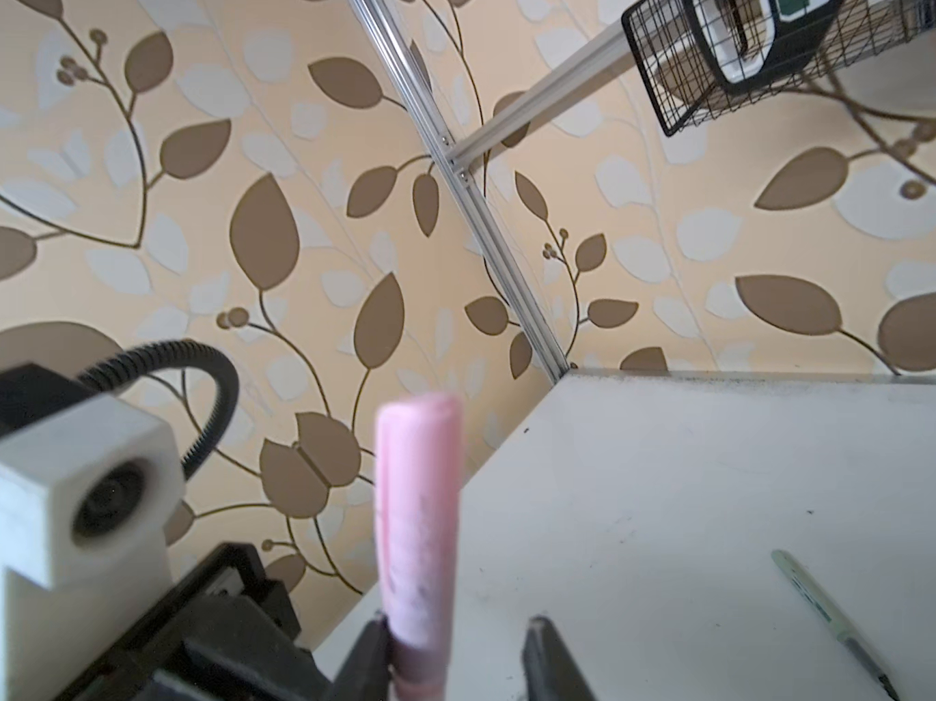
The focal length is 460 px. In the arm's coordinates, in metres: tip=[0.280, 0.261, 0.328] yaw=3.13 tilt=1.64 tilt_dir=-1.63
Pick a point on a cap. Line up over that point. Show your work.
Cap: pixel (419, 526)
Spot straight below the gripper: (456, 648)
Offset right in the image ≈ 0.012 m (measured parallel to the ground, though from here the point appears left of the landing spot)
Offset up in the image ≈ -0.007 m (measured parallel to the ground, though from here the point appears above the landing spot)
Image right, in the arm's axes = (cos(yaw), sin(yaw)) = (cos(3.13), sin(3.13)) = (-1.000, 0.012)
Image up, in the arm's axes = (-sin(yaw), cos(yaw)) = (-0.012, -1.000)
Move = offset right · image right + offset up · image up = 0.012 · (-1.000, 0.012) + (-0.007) · (-0.012, -1.000) = (-0.012, 0.007) m
New position = tip + move = (0.280, 0.261) + (-0.012, 0.007) = (0.268, 0.268) m
Length of the move = √((-0.012)² + 0.007²) = 0.014 m
Lined up already (within 0.02 m)? 0.014 < 0.02, so yes
